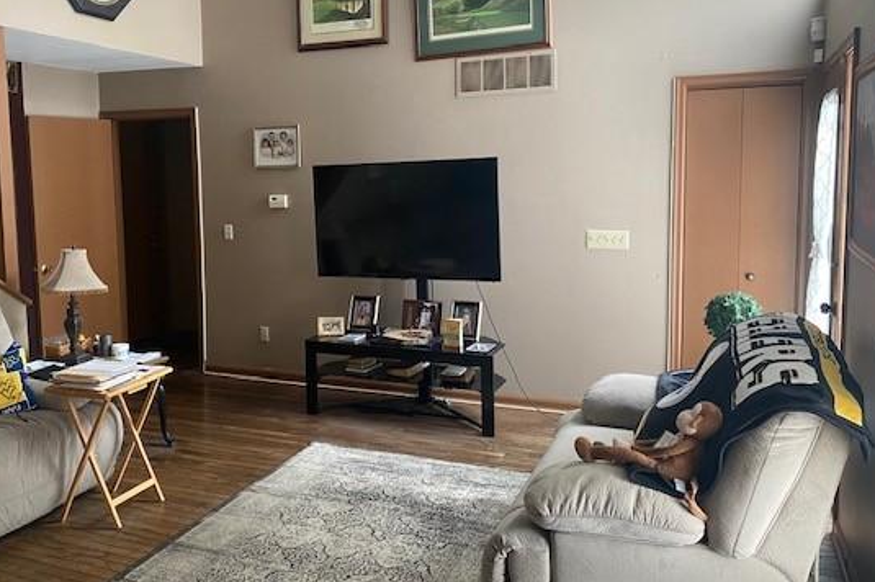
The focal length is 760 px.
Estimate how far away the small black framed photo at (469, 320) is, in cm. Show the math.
Edge pixels: (467, 300), (467, 338)
Real size ~ 24.0 cm
Size in pixels = 338 - 300 = 38 px
Distance = focal length * real size / size in pixels = 760 * 24.0 / 38 = 480.0 cm
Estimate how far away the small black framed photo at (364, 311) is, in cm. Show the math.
Edge pixels: (364, 295), (364, 332)
Real size ~ 24.8 cm
Size in pixels = 332 - 295 = 37 px
Distance = focal length * real size / size in pixels = 760 * 24.8 / 37 = 509.4 cm
